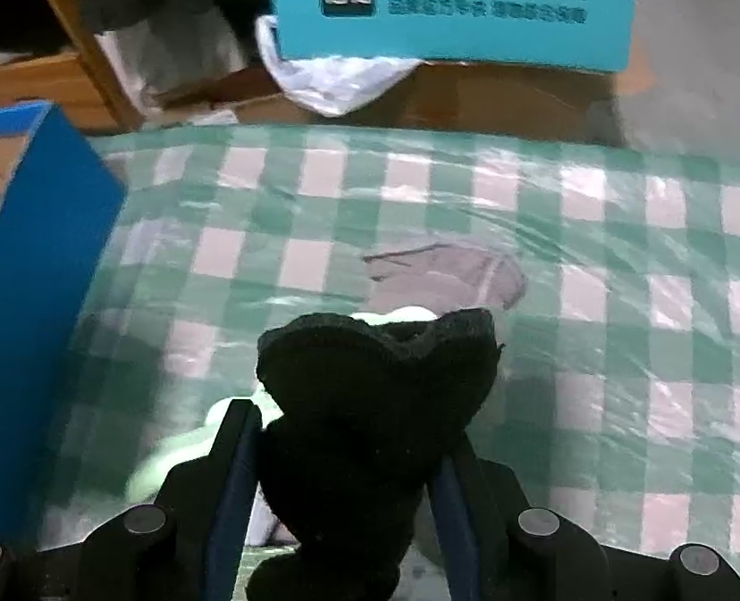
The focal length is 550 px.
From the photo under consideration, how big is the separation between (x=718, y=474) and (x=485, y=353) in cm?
26.7

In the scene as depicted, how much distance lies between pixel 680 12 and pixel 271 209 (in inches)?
43.89

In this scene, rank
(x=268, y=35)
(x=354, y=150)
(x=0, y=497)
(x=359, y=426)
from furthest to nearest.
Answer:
(x=268, y=35) → (x=354, y=150) → (x=0, y=497) → (x=359, y=426)

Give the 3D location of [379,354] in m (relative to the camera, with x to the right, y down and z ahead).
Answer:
(0.002, 0.010, 0.107)

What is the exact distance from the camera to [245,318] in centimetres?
34.6

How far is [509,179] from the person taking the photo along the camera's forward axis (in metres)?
0.358

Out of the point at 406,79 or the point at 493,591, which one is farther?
the point at 406,79

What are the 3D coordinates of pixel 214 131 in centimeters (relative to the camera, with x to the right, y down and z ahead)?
(-12.0, -13.0, 40.1)

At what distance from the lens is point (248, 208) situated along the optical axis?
1.236 feet

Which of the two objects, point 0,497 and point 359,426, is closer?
point 359,426

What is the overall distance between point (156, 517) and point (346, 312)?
269 millimetres

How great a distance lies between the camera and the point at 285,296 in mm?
352

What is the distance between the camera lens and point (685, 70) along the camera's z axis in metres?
0.880

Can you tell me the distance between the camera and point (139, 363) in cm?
33.0

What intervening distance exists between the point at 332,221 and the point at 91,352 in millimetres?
188

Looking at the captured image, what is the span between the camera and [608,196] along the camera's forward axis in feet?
1.125

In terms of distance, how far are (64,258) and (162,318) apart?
85mm

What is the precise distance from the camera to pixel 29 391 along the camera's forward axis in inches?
12.17

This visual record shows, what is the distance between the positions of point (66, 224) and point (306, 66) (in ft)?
0.974

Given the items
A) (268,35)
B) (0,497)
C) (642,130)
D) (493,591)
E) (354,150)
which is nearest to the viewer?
(493,591)

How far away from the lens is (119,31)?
2.221 feet

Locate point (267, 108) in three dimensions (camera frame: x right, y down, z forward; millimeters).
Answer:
(-142, -269, 730)
